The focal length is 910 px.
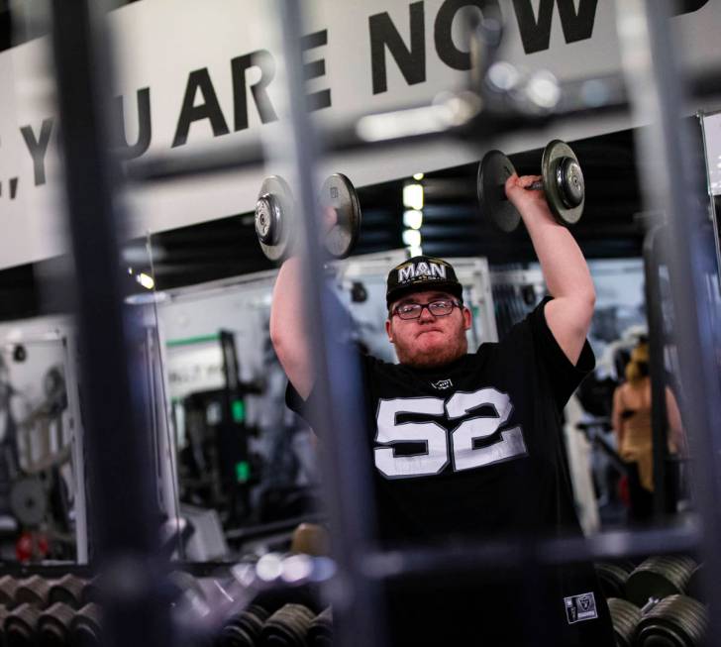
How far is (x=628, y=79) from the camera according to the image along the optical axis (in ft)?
3.18

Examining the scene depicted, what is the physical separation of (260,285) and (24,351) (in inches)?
61.4

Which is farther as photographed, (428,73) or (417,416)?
(428,73)

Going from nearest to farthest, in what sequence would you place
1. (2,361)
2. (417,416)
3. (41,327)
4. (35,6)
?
(35,6) → (417,416) → (41,327) → (2,361)

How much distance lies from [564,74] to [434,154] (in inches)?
20.4

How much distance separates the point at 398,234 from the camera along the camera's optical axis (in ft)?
18.6

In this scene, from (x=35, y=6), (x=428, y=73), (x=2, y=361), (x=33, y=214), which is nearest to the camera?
(x=35, y=6)

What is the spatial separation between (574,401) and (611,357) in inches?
20.7

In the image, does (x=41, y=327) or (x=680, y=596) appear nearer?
(x=680, y=596)

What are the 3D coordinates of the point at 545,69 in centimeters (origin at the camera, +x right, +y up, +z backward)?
(58, 80, -289)

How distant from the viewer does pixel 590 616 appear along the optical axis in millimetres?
1847

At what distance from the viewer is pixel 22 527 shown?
5.71 m

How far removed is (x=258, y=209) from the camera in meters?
1.96

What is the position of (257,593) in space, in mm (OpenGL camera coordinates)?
(-383, -1008, -3416)

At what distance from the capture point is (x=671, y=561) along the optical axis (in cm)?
304

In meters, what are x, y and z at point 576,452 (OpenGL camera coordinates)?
(1.42, -0.84, -5.97)

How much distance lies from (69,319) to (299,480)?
6.06 m

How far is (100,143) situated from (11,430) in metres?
6.19

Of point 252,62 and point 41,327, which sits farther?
point 41,327

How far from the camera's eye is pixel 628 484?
5516 millimetres

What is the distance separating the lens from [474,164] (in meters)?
3.51

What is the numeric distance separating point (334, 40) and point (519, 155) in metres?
0.79

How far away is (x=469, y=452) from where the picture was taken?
6.06 ft
